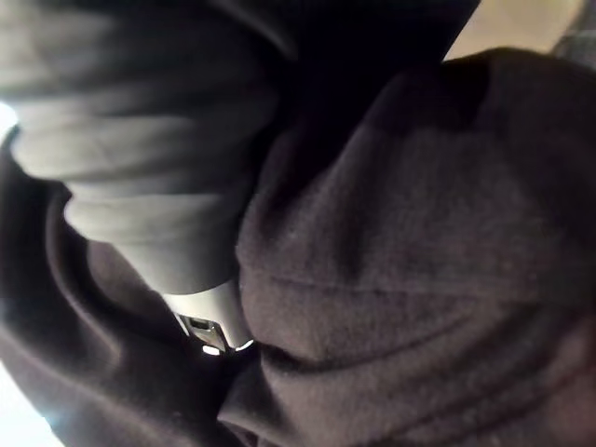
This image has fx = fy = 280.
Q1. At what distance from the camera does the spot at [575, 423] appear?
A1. About 69 millimeters.

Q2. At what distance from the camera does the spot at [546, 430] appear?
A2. About 75 millimeters.

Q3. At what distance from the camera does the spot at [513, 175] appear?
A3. About 84 millimeters.

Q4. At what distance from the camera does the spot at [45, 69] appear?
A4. About 102 millimeters.

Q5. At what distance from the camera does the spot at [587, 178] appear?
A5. About 72 millimeters.

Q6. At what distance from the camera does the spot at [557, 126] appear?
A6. About 84 millimeters.

